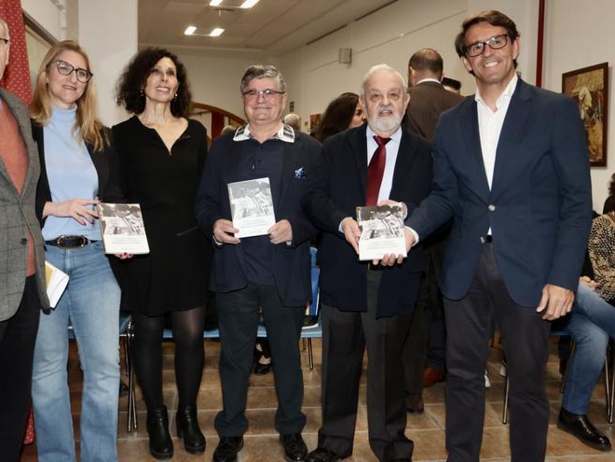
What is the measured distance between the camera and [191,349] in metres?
2.91

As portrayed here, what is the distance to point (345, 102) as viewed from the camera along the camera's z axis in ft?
12.9

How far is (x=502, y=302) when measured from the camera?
2.45m

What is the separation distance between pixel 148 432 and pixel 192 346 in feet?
1.82

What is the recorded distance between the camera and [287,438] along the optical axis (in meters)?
2.99

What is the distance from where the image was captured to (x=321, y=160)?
109 inches

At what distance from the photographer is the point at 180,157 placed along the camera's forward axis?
2769mm

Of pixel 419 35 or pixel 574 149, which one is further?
pixel 419 35

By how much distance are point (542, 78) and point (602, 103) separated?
930mm

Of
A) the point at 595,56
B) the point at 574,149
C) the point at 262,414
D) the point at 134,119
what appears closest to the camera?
the point at 574,149

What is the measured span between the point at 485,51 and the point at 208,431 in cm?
234

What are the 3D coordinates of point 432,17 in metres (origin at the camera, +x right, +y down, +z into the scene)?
(1.68, -2.87, 8.38)

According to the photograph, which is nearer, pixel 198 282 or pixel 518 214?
pixel 518 214

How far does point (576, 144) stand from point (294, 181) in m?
1.12

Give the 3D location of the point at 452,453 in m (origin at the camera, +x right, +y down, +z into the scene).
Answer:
(0.61, 0.94, 2.65)

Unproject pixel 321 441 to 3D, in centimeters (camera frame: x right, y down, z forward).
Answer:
(6, 100, 293)

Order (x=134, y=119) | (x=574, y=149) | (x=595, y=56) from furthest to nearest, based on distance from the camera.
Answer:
(x=595, y=56) > (x=134, y=119) > (x=574, y=149)

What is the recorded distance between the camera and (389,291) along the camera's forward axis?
2675 millimetres

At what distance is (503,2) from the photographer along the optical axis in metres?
6.56

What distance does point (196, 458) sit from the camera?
295 cm

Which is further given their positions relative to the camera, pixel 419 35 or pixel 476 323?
pixel 419 35

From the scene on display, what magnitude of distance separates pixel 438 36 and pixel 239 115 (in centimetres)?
755

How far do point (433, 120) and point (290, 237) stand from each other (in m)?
1.63
